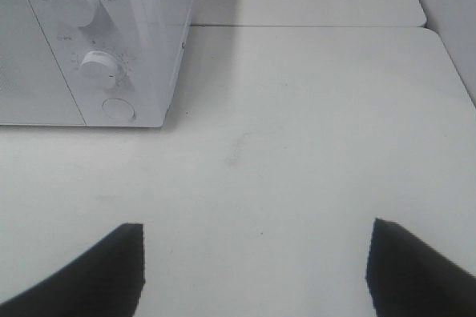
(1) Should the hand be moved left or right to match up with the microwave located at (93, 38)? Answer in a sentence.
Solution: To grasp the microwave, the jaws have to slide left.
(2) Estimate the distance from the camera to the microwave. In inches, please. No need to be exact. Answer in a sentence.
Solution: The camera sees the microwave at a depth of 15in.
